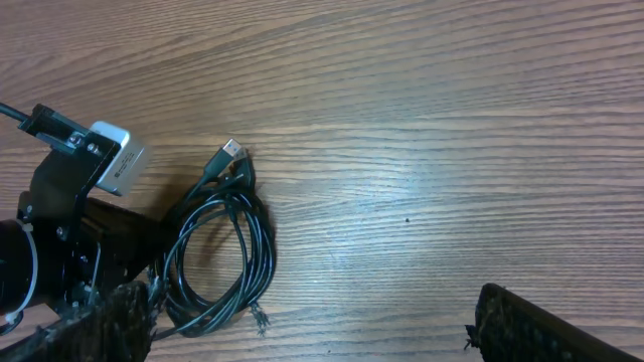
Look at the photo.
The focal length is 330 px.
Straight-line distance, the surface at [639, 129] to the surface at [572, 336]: 285 mm.
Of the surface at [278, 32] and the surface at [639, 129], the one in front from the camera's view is the surface at [639, 129].
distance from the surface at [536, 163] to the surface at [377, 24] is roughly 191 mm
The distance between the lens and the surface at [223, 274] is 298 mm.
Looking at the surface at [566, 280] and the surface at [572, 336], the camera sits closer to the surface at [572, 336].
